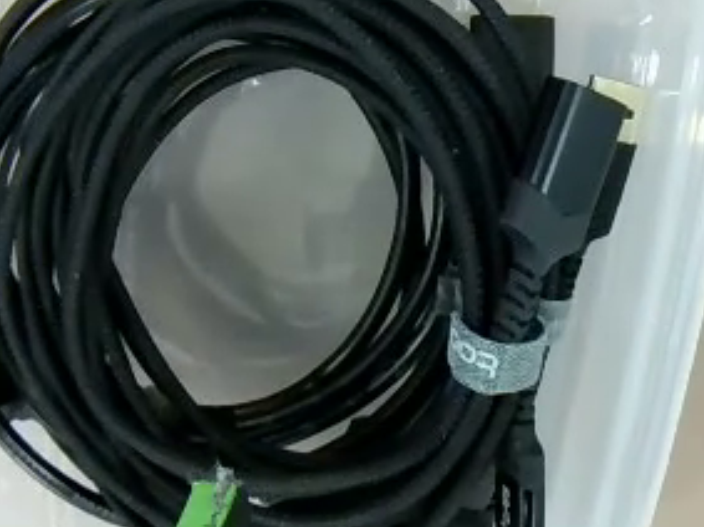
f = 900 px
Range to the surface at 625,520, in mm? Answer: 180 mm.
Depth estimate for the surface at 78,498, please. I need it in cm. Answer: 24.4 cm.
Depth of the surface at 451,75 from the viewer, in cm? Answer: 18.5 cm.
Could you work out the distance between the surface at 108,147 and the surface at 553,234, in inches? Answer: 4.4 in.
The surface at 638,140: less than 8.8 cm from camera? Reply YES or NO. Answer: NO.
